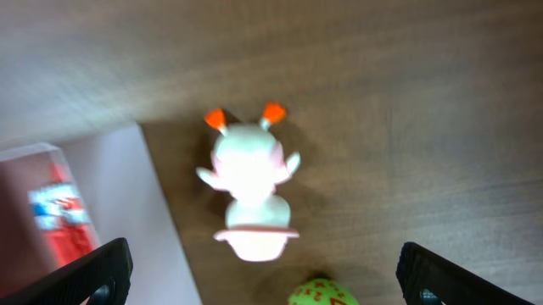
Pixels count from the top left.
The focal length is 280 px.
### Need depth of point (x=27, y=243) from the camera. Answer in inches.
10.6 inches

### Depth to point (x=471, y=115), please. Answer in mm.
222 millimeters

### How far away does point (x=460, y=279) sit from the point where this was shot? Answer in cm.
6.7 centimeters

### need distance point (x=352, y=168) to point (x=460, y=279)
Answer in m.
0.173 meters

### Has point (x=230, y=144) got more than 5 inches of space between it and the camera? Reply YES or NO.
YES

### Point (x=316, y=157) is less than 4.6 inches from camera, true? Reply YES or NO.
NO

